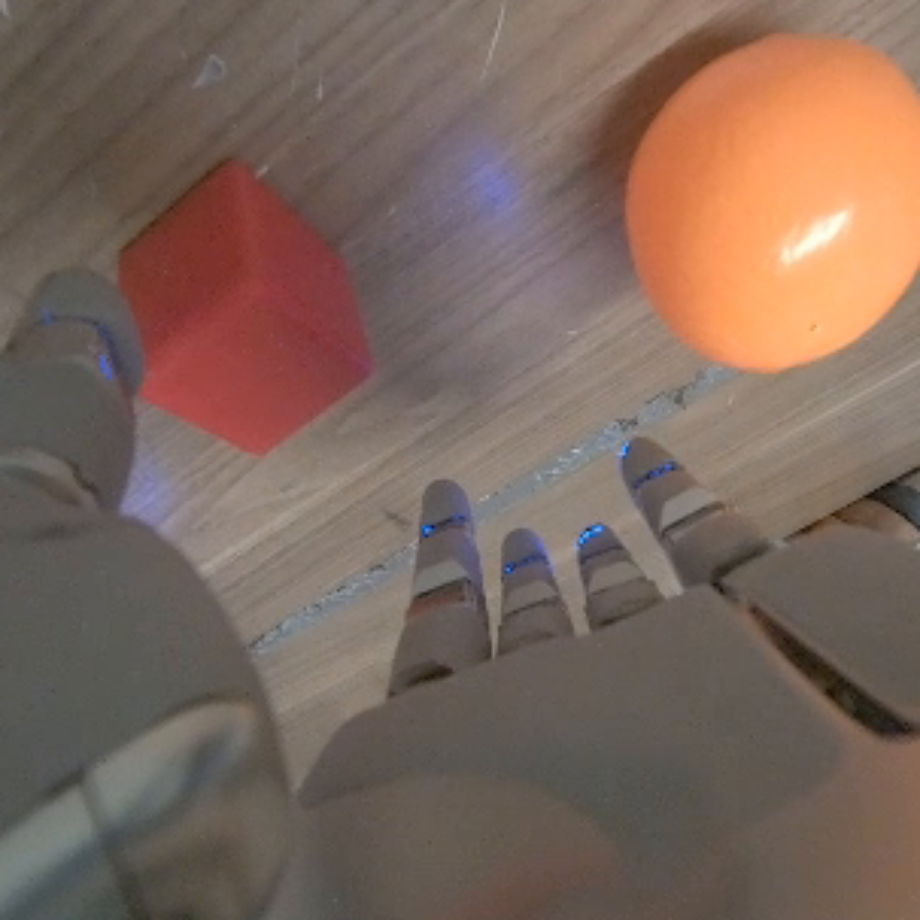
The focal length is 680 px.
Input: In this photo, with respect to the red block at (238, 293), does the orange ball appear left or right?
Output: right
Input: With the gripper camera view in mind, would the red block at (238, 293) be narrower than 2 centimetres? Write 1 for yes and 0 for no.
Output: 0
